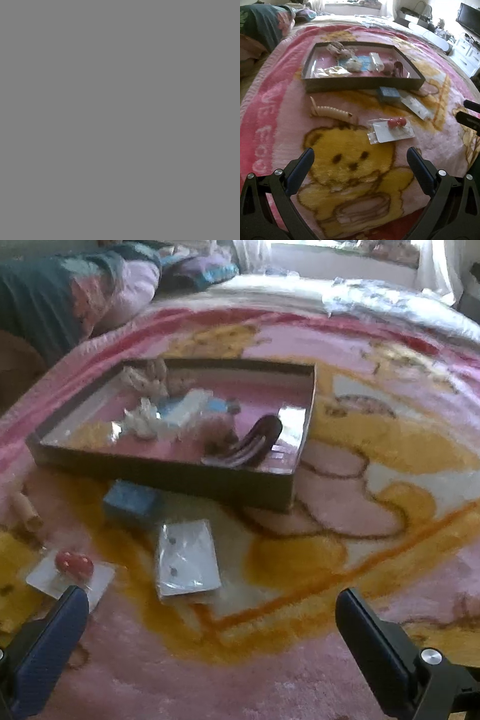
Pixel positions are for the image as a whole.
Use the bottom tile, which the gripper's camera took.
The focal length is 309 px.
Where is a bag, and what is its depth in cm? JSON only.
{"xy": [187, 562], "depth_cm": 20.9}
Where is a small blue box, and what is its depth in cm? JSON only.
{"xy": [134, 499], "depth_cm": 23.7}
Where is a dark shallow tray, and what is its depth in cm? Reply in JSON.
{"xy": [163, 474], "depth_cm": 25.7}
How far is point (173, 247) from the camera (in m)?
1.464
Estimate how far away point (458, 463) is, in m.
0.262
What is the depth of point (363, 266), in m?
1.782
